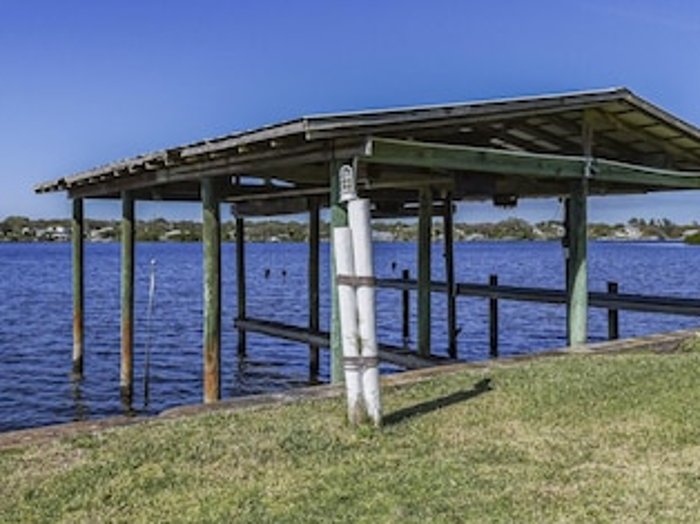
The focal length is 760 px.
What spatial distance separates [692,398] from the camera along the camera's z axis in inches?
284

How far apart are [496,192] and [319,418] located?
11.1 meters

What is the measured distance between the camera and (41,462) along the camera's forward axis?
556cm

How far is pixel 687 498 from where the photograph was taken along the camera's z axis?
15.1ft

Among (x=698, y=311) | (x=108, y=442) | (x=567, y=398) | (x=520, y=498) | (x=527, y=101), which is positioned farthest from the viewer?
(x=698, y=311)

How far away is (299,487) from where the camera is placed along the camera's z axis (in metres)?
4.98

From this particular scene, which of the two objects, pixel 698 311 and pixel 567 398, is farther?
pixel 698 311

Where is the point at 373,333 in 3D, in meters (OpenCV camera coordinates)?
(0.20, 0.61, 6.51)

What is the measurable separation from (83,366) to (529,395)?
14.0 metres

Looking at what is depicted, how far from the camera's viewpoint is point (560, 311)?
110ft

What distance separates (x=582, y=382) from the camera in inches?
312

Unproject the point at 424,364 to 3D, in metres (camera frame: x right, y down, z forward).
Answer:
(1.38, 1.89, 14.05)

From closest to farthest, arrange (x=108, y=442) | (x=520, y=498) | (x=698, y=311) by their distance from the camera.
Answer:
(x=520, y=498)
(x=108, y=442)
(x=698, y=311)

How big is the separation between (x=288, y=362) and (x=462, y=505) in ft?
58.8

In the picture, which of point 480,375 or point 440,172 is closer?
point 480,375

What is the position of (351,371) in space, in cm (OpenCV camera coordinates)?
(1, 93, 646)

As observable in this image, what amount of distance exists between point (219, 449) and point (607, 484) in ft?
9.24

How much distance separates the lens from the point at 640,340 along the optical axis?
11.1m

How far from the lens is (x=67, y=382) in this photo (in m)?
17.4

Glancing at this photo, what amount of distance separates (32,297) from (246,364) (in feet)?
72.1

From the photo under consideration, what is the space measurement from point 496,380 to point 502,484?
132 inches

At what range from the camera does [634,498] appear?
15.2 ft

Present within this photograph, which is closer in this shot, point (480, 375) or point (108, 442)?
point (108, 442)
